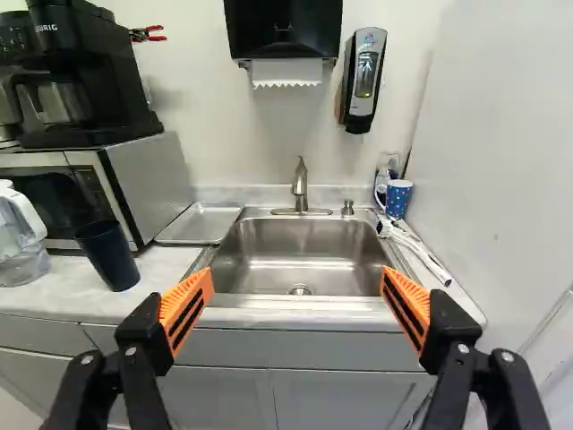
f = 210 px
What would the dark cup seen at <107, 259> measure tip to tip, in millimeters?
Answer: Probably 178 mm.
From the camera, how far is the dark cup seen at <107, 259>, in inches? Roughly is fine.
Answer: It's 19 in away.
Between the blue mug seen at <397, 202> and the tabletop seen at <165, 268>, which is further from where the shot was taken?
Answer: The blue mug is further.
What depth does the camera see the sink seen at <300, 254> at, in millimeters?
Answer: 914 mm.
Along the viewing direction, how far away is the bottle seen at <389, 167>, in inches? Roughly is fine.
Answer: Approximately 34 in.
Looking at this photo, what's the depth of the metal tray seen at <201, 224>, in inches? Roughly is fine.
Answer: Close to 32 in.
